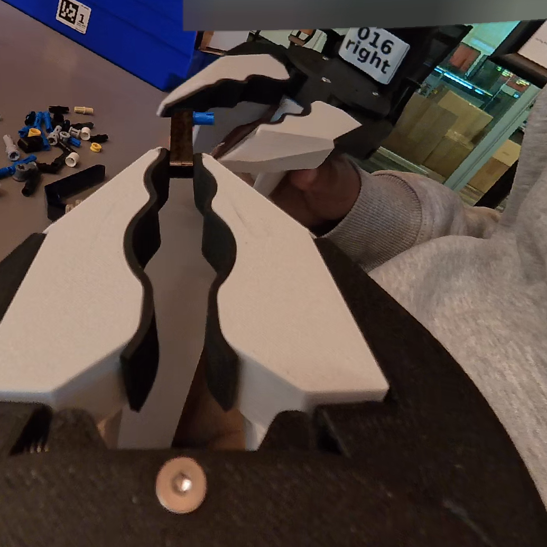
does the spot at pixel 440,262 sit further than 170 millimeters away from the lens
Yes.
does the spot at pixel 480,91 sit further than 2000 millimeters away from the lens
Yes.
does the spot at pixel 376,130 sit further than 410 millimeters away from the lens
No.
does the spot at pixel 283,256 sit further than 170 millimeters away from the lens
No.
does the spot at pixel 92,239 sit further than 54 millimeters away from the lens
Yes.
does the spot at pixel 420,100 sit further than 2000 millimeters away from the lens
Yes.
